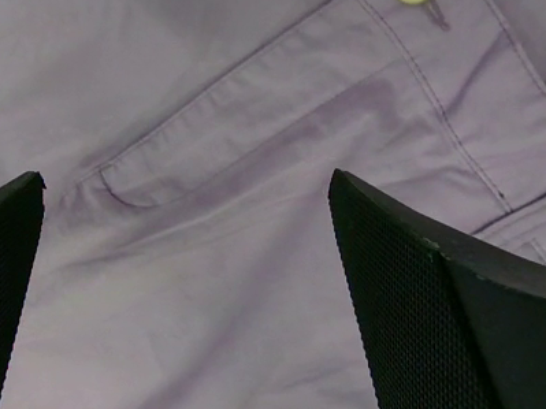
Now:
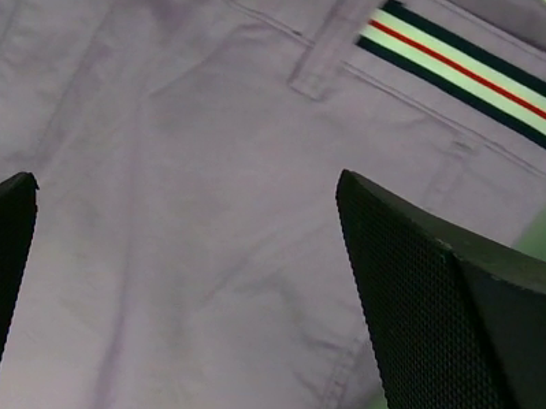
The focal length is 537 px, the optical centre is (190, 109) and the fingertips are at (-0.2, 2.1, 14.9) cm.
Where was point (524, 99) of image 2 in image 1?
out of view
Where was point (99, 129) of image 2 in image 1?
[271, 196]
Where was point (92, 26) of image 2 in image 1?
[310, 104]
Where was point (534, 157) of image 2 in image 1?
out of view
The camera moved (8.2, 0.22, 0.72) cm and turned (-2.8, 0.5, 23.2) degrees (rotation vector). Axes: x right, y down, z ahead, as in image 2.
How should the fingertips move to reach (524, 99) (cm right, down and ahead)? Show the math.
Same point in image 1: out of view, so can't triangulate
Depth ~ 19.3 cm
Right of the camera ~ 12.2 cm
Down from the camera ~ -0.4 cm
Offset = (right, down, depth) - fingertips = (12.2, -0.4, 19.3) - (-0.2, 2.1, 14.9) = (12.4, -2.5, 4.4) cm
If I closed now, would that point be between the fingertips? no
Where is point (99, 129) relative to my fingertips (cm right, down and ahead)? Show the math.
Same point in image 1: (271, 196)
Lens distortion: small
With the camera's turn undone = (271, 196) rotated by (2.8, -0.5, -23.2) degrees = (288, 132)
Parallax in x = 288 - 99 = 189 px
Pixels from centre = 288 - 190 = 98 px
Depth = (focal length * move right - pixels from centre * move ahead) / parallax = (537 * 8.2 - 98 * 0.72) / 189 = (4403.4 - 70.56) / 189 = 4332.84 / 189 = 22.9 cm
Right of the camera = (x - centre x) * depth / focal length = (99 - 190) * 22.9 / 537 = -3.9 cm
Down from the camera = (y - centre y) * depth / focal length = (129 - 109) * 22.9 / 537 = 0.9 cm
Offset = (right, down, depth) - fingertips = (-3.9, 0.9, 22.9) - (-0.2, 2.1, 14.9) = (-3.7, -1.2, 8.0) cm
If I closed now, would that point be between the fingertips? no
